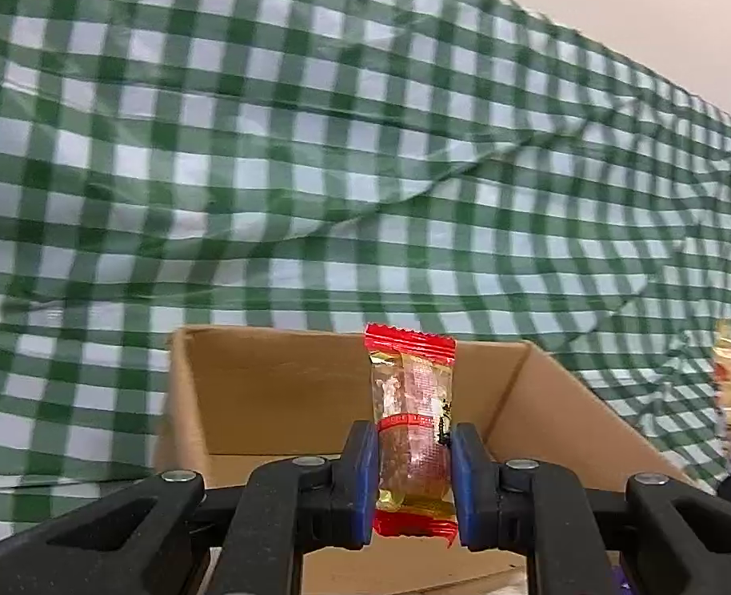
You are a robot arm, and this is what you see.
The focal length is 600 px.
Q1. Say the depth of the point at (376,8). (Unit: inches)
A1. about 24.3 in

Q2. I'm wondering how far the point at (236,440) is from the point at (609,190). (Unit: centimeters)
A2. about 66.5 cm

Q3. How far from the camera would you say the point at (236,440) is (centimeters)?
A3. about 40.3 cm

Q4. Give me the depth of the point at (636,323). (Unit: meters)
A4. about 0.839 m

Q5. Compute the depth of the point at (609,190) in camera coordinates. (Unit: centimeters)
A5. about 81.9 cm

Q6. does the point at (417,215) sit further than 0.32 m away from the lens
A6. yes

